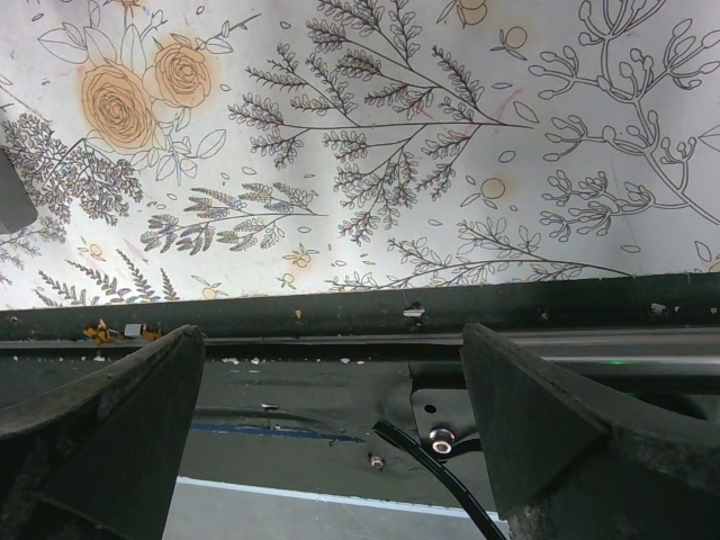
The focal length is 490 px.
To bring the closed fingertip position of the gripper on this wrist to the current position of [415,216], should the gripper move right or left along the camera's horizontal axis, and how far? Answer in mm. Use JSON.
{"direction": "right", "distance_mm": 33}

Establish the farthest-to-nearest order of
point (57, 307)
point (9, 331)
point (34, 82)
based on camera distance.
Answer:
1. point (9, 331)
2. point (57, 307)
3. point (34, 82)

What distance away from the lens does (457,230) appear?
0.210 meters

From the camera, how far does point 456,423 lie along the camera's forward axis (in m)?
0.259

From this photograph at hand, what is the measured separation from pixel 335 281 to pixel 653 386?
0.491 ft

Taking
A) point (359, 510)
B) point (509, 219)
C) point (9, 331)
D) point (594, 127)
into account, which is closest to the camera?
point (594, 127)

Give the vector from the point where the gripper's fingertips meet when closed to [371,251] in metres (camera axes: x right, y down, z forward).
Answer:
(0.014, -0.029, 0.078)

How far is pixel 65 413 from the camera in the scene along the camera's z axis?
7.7 centimetres

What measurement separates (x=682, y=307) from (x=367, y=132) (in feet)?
0.522

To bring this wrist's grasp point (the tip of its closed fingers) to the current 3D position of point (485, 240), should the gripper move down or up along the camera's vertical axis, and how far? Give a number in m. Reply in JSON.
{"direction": "up", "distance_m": 0.033}

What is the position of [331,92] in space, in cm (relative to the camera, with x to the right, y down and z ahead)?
(-1.2, -7.0, 19.3)

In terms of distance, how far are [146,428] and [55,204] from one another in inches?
8.41

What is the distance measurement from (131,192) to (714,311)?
0.919 feet

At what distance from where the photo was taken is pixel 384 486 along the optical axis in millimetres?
308

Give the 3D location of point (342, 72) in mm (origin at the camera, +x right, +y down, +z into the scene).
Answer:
(-7, -76, 188)

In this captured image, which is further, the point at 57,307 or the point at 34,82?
the point at 57,307

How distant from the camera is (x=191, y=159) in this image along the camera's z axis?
0.224 m

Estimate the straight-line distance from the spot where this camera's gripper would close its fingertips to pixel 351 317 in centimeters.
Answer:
12.4

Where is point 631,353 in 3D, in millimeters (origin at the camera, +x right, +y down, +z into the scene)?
(122, 38, 224)

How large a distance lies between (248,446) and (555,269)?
0.233 metres

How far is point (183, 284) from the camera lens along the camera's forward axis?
26.8 cm

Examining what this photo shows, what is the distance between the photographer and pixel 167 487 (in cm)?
11.5

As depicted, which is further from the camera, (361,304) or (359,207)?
(361,304)

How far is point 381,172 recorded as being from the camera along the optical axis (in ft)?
0.672

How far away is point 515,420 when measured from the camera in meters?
0.107

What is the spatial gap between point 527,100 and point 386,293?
4.63 inches

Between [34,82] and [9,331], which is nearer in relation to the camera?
[34,82]
